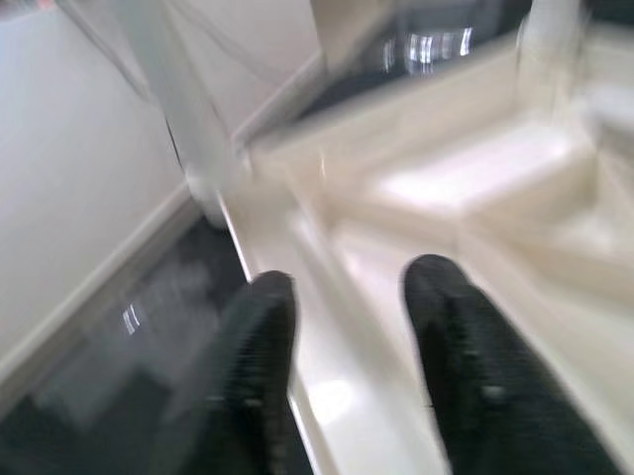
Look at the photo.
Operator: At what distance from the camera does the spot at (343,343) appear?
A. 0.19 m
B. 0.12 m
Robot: A.
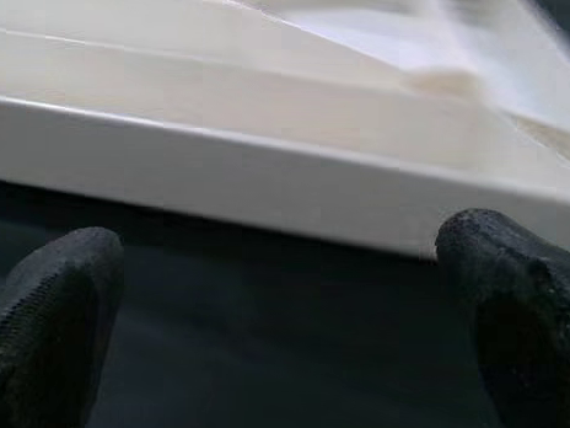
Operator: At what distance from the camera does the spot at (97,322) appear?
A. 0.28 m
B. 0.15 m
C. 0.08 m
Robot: C.
